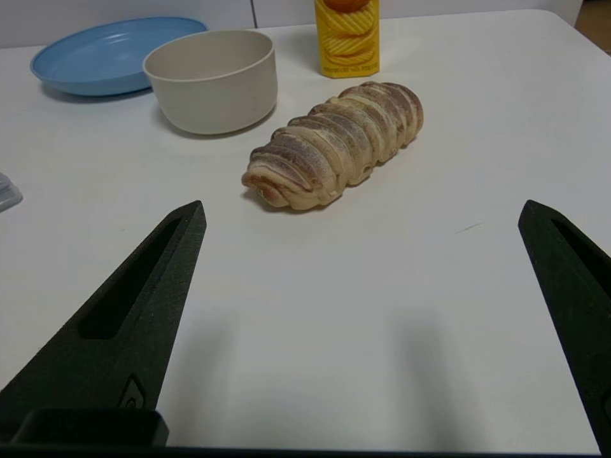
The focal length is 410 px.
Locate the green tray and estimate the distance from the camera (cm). I can't tell, because I don't see any green tray.
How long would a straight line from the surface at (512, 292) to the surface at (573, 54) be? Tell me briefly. The distance is about 35.4 cm.
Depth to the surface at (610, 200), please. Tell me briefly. Roughly 26.0 cm.
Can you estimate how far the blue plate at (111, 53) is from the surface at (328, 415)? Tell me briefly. It comes to 54.1 cm.
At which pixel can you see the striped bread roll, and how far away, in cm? (334, 145), 26.8 cm
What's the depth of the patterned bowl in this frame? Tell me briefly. There isn't a patterned bowl in this view.
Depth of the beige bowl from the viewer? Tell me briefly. 32.0 cm, roughly.
